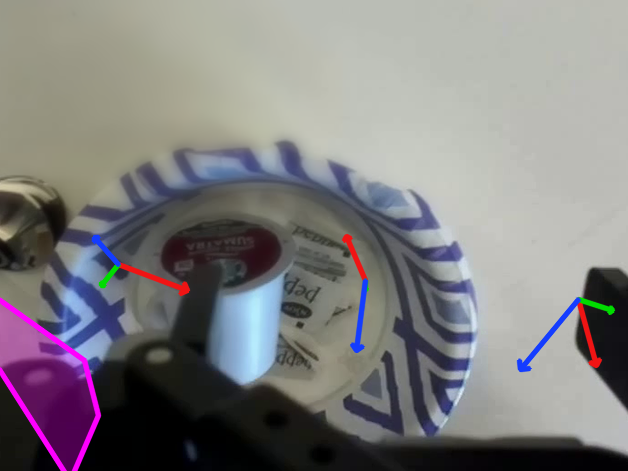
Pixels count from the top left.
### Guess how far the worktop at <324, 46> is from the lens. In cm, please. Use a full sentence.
The camera is separated from the worktop at <324, 46> by 22.3 cm.

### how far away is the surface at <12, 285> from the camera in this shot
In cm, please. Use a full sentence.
The camera is separated from the surface at <12, 285> by 25.7 cm.

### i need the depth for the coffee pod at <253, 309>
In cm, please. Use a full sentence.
Seen from the camera, the coffee pod at <253, 309> lies at a depth of 21.4 cm.

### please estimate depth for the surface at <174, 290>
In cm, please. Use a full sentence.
Measured from the camera, the surface at <174, 290> is 20.7 cm away.

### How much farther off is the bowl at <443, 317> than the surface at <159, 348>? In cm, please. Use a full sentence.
The bowl at <443, 317> is more remote from the camera than the surface at <159, 348> by 11.4 cm.

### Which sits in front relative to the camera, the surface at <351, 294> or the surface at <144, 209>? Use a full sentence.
Depth-wise, of the surface at <351, 294> and the surface at <144, 209>, the nearer is the surface at <144, 209>.

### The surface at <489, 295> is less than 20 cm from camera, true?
No.

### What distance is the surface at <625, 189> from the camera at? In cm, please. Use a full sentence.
The distance between the lens and the surface at <625, 189> is 25.1 cm.

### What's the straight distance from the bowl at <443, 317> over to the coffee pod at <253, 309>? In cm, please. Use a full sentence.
The coffee pod at <253, 309> lies at a distance from the bowl at <443, 317> of about 6.5 cm.

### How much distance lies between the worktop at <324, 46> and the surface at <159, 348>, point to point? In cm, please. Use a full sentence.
The direct distance between the worktop at <324, 46> and the surface at <159, 348> works out to 13.9 cm.

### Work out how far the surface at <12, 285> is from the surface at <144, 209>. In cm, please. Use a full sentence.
As the crow flies, the surface at <12, 285> to the surface at <144, 209> is 8.2 cm.

